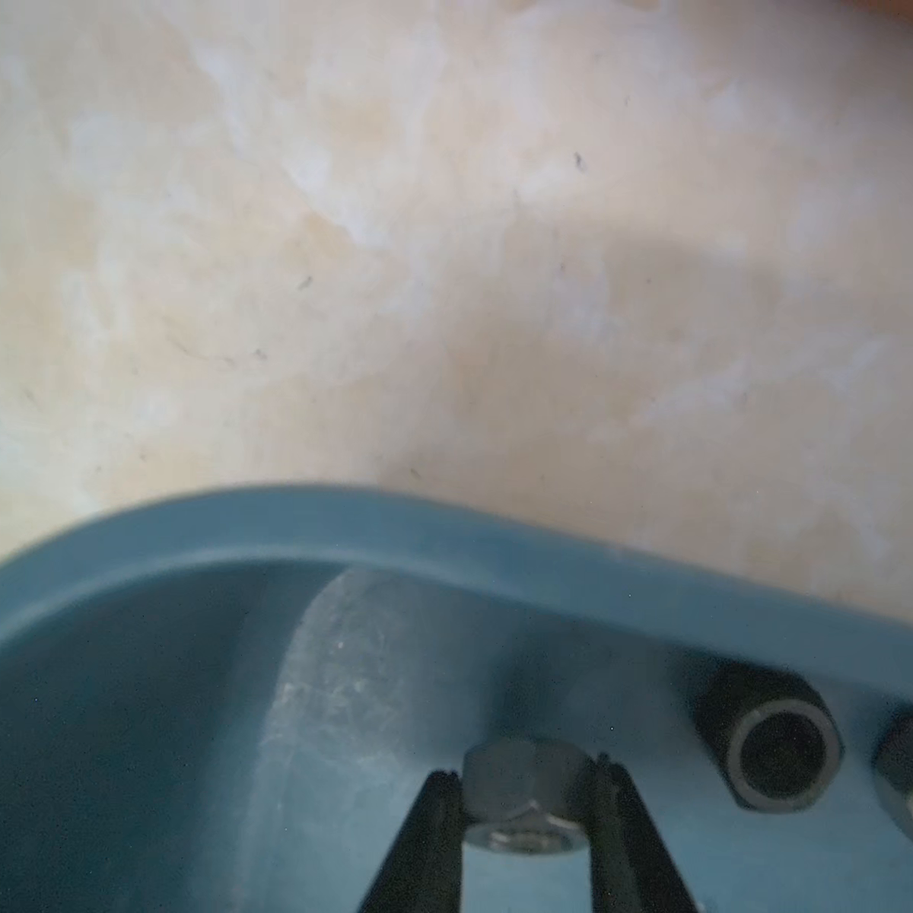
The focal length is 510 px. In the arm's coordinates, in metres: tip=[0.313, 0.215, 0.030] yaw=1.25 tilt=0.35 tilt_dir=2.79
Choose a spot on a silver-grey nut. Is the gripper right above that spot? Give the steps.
Silver-grey nut: pixel (517, 770)
Spot straight below the gripper: (530, 779)
Offset right in the image ≈ -0.002 m
Offset up in the image ≈ 0.006 m
Image right, in the arm's axes = (cos(yaw), sin(yaw)) = (cos(1.25), sin(1.25)) = (0.315, 0.949)
Image up, in the arm's axes = (-sin(yaw), cos(yaw)) = (-0.949, 0.315)
Move = offset right × image right + offset up × image up = -0.002 × (0.315, 0.949) + 0.006 × (-0.949, 0.315) = (-0.006, 0.000) m
New position = tip + move = (0.313, 0.215) + (-0.006, 0.000) = (0.307, 0.215) m
Length of the move = √((-0.006)² + 0.000²) = 0.006 m
Lined up (within 0.02 m)? 0.006 < 0.02, so yes
